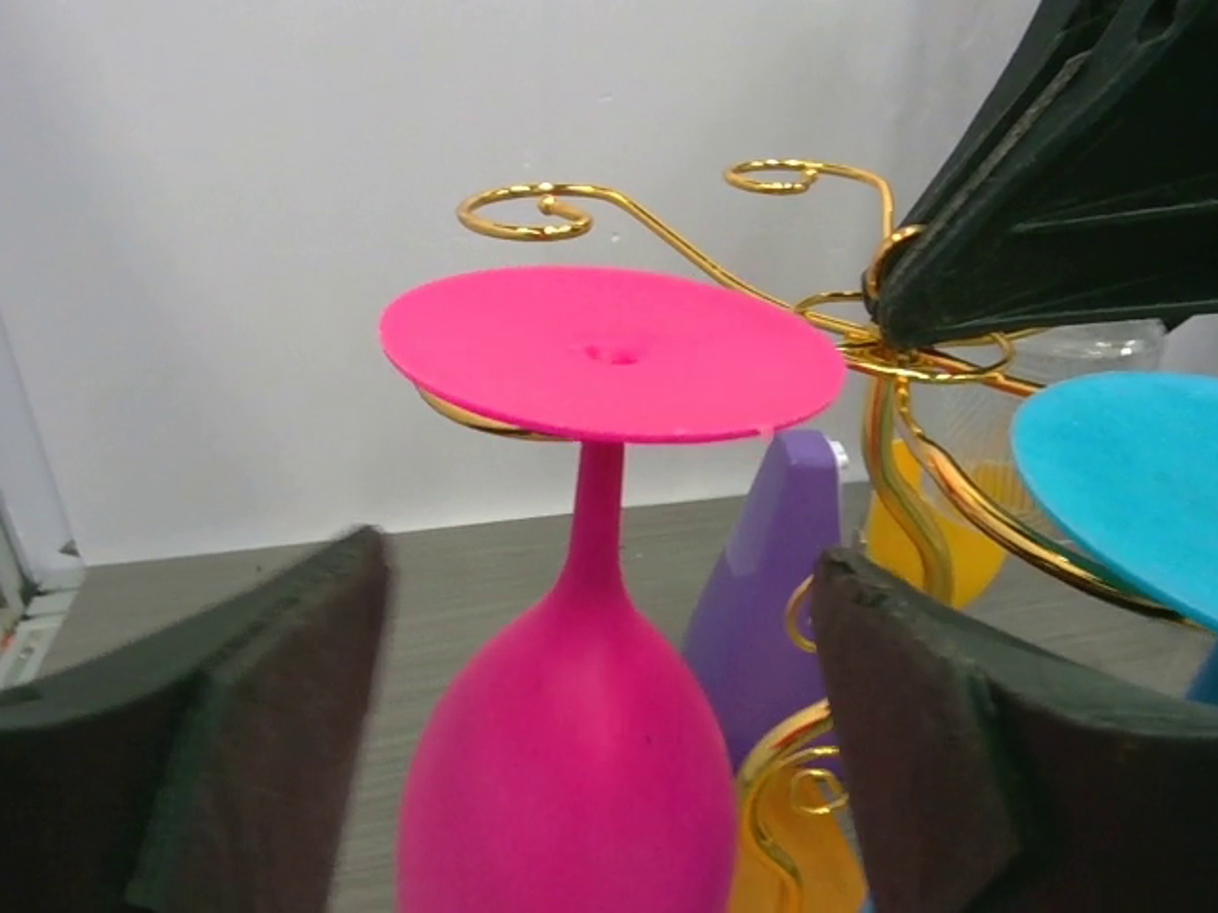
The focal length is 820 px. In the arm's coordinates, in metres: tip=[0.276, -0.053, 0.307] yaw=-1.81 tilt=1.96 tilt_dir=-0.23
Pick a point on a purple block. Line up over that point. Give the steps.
Purple block: pixel (750, 664)
Going straight down, the gripper lands at: (600, 560)
Offset right in the image ≈ 0.078 m
Offset up in the image ≈ 0.217 m, ignoring height (the point only appears below the landing spot because of the viewpoint)
Image right, in the arm's axes = (cos(yaw), sin(yaw)) = (cos(-1.81), sin(-1.81)) = (-0.237, -0.972)
Image up, in the arm's axes = (-sin(yaw), cos(yaw)) = (0.972, -0.237)
Move = offset right × image right + offset up × image up = 0.078 × (-0.237, -0.972) + 0.217 × (0.972, -0.237) = (0.192, -0.127) m
New position = tip + move = (0.276, -0.053) + (0.192, -0.127) = (0.468, -0.180) m
Distance to move = √(0.192² + (-0.127)²) = 0.230 m
Lined up before moving (within 0.02 m)? 0.230 ≥ 0.02, so no
